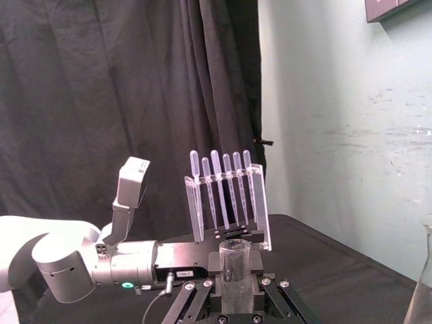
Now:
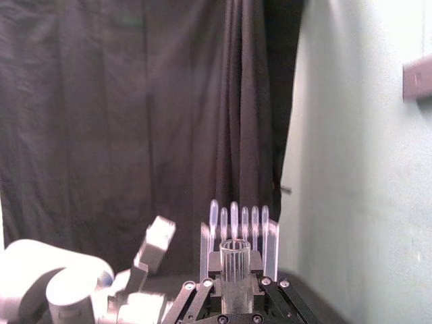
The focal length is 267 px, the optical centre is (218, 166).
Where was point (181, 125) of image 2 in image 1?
[151, 94]
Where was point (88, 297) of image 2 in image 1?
[76, 251]
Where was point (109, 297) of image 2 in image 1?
[97, 246]
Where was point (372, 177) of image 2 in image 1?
[348, 108]
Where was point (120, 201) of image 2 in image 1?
[105, 182]
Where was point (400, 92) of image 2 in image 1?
[363, 15]
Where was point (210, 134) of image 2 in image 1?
[183, 98]
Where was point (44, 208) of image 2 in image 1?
[28, 203]
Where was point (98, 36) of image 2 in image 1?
[42, 9]
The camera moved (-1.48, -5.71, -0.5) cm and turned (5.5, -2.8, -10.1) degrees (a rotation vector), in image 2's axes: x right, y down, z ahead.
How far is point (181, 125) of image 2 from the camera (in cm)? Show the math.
In image 1: (151, 94)
Lens distortion: small
Without the rotation = (151, 94) rotated by (-5.5, 2.8, 10.1) degrees = (177, 112)
Parallax in y = 112 - 125 = -13 px
Pixels from centre = 112 - 166 = -54 px
Depth = (focal length × move down - pixels from centre × move ahead) / parallax = (267 × (-5.71) - (-54) × (-0.5)) / (-13) = (-1524.57 - 27) / (-13) = -1551.57 / (-13) = 119.4 cm
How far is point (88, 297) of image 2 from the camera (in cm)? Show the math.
In image 1: (76, 251)
Lens distortion: small
Without the rotation = (76, 251) rotated by (-5.5, 2.8, 10.1) degrees = (73, 252)
Parallax in y = 252 - 297 = -45 px
Pixels from centre = 252 - 166 = 86 px
Depth = (focal length × move down - pixels from centre × move ahead) / parallax = (267 × (-5.71) - 86 × (-0.5)) / (-45) = (-1524.57 - (-43)) / (-45) = -1481.57 / (-45) = 32.9 cm
